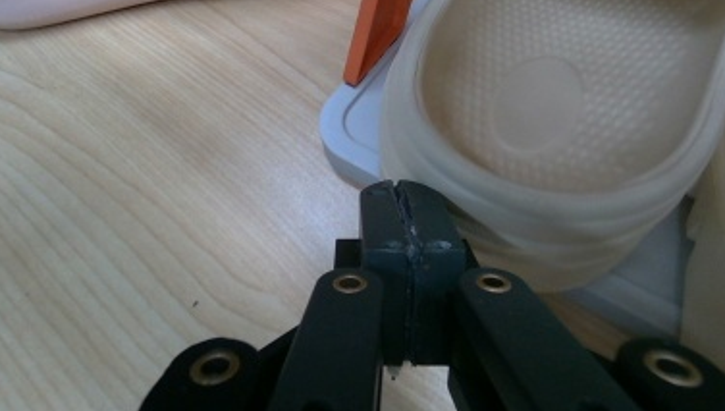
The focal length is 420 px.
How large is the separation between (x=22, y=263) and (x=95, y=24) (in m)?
0.138

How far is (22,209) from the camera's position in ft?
0.573

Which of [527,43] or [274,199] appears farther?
[274,199]

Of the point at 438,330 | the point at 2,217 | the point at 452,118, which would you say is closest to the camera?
the point at 438,330

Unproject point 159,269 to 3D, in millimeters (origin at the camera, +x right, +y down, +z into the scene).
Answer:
(-76, 24, 156)

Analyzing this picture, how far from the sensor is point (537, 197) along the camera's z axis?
0.080 meters

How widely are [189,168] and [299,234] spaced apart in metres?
0.059

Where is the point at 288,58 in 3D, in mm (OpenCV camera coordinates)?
(-35, -70, 199)

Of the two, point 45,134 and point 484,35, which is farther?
point 45,134

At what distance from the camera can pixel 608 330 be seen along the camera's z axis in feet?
0.432

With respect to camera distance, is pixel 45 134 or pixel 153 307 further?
pixel 45 134

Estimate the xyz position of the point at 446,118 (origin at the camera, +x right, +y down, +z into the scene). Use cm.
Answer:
(2.2, -2.3, 10.8)

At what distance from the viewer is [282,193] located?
6.51 inches

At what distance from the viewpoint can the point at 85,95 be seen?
0.660 feet

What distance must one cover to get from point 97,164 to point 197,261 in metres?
0.071

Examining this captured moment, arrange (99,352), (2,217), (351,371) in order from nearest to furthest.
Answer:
(351,371) < (99,352) < (2,217)

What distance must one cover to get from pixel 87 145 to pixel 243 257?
98 mm

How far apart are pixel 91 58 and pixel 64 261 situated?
11.3 centimetres

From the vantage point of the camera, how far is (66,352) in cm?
14.6

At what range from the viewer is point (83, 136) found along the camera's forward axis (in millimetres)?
190

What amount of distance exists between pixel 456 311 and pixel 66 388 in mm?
140

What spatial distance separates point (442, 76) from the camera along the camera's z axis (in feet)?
0.379

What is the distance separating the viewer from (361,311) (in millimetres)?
65
